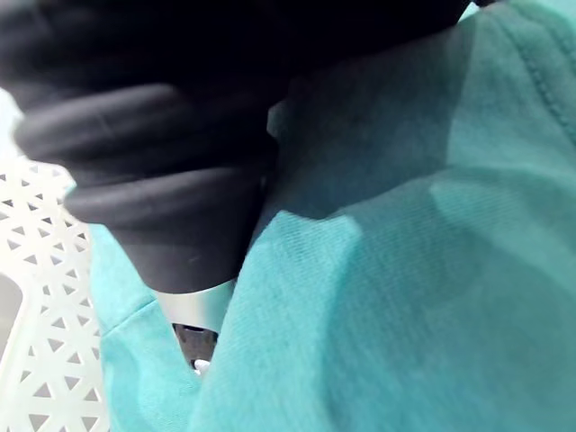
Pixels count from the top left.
the surface at (128, 85) z-depth - 0.056 m
sensor-to-surface at (276, 301) distance - 0.072 m
the surface at (413, 334) distance to camera - 0.067 m
camera depth of the surface at (89, 166) - 0.065 m
the surface at (49, 44) range from camera - 0.066 m
the surface at (529, 298) depth - 0.066 m
distance camera to the surface at (432, 148) - 0.078 m
